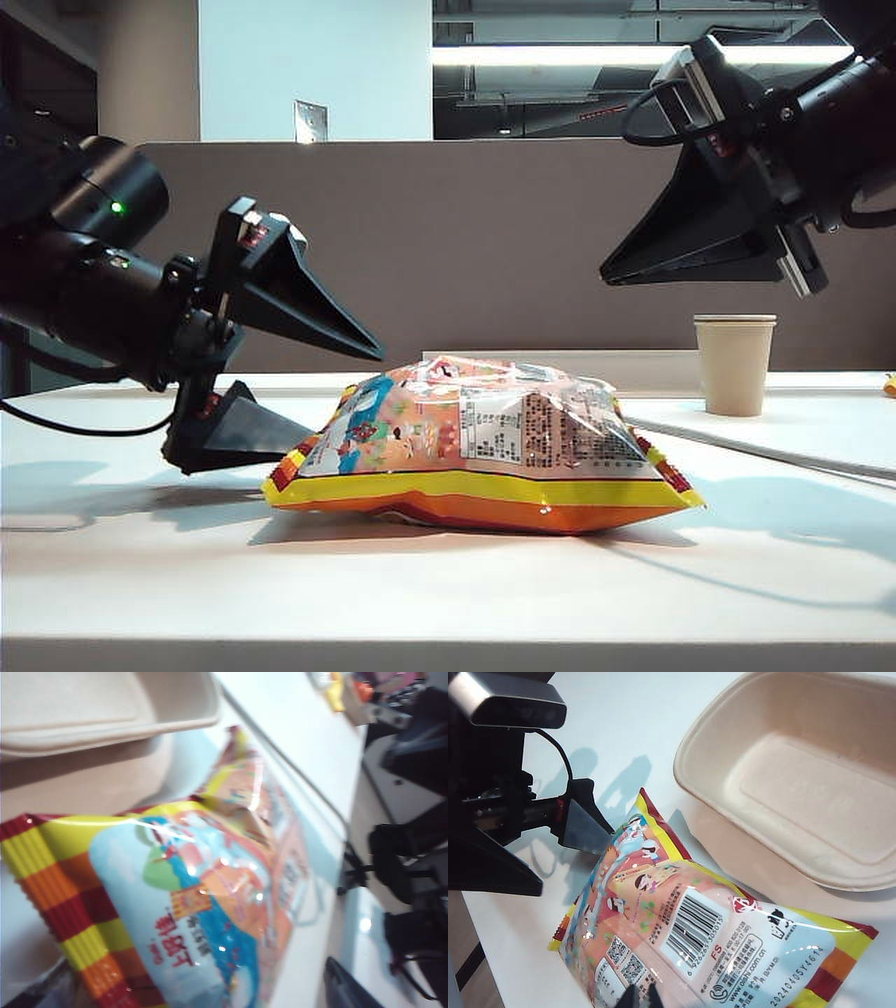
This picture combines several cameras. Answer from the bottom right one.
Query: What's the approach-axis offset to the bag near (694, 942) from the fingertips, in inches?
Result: 2.2 inches
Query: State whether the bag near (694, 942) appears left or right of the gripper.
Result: right
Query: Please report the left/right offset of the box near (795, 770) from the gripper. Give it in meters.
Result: right: 0.090 meters
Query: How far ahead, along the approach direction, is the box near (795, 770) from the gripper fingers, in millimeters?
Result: 186 millimeters
